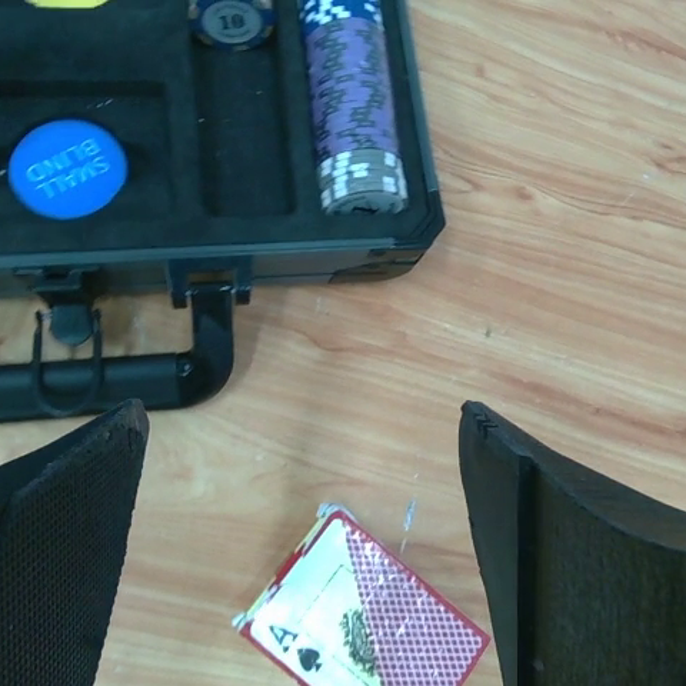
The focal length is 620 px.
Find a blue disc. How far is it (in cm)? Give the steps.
Location: (67, 170)
Opposite edges: (28, 208), (106, 130)
Size in the image = sqrt((106 - 28)**2 + (208 - 130)**2) = 110 px
Physical size ~ 5.0 cm
Depth = focal length * physical size / size in the image = 620 * 5.0 / 110 = 28.2 cm
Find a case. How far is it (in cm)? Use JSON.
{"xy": [215, 227], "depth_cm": 26.1}
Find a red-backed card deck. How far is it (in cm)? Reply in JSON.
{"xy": [349, 620], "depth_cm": 25.8}
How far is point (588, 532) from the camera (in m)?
0.08
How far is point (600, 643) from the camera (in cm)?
7.3
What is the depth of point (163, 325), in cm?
30.0
